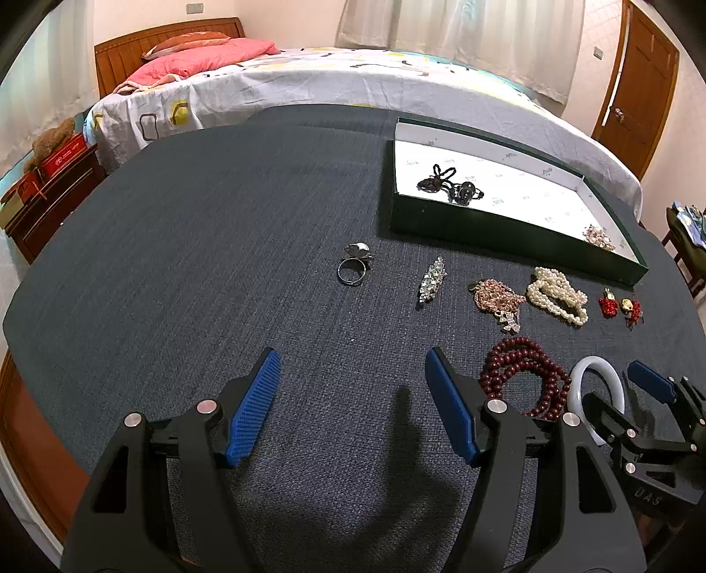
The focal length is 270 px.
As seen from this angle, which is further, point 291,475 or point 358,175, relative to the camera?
point 358,175

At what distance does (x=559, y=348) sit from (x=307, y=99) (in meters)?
0.657

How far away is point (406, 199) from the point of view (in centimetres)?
18.4

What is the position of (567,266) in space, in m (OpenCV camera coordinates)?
(0.209, -0.018, 0.205)

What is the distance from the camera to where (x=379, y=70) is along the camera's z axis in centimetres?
50.8

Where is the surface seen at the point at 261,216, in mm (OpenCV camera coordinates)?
(-78, -58, 217)

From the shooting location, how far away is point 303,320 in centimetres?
15.9

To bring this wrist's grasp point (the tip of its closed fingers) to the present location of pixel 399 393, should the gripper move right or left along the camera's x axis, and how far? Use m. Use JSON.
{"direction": "right", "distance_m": 0.025}

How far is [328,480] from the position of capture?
0.104 meters

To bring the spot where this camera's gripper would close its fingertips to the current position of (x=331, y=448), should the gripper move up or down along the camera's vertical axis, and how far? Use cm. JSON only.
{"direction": "down", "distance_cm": 4.5}

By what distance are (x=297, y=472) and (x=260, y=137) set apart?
15.35 inches

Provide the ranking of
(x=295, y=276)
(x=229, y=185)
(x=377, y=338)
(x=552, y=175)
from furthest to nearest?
(x=552, y=175), (x=229, y=185), (x=295, y=276), (x=377, y=338)

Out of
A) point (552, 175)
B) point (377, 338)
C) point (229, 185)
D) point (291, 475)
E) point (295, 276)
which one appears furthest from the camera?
point (552, 175)

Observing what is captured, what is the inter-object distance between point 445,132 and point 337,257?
26.5cm

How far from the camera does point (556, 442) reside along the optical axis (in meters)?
0.055

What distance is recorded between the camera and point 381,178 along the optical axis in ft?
0.871

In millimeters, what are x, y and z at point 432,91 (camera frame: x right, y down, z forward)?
(172, -419, 464)

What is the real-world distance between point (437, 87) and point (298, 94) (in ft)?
1.043

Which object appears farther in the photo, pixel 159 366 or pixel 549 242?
pixel 549 242

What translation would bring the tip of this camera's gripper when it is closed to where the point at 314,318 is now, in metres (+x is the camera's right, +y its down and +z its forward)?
(-0.023, -0.015, 0.030)

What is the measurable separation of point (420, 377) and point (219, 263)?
0.157 meters

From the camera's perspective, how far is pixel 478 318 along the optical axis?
16.6 cm

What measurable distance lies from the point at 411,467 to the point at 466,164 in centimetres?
34.0

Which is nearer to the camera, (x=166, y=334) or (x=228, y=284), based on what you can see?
(x=166, y=334)

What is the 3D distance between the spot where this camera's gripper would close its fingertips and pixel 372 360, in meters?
0.020

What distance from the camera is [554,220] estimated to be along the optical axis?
0.834ft

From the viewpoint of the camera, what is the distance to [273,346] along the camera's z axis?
0.147 meters
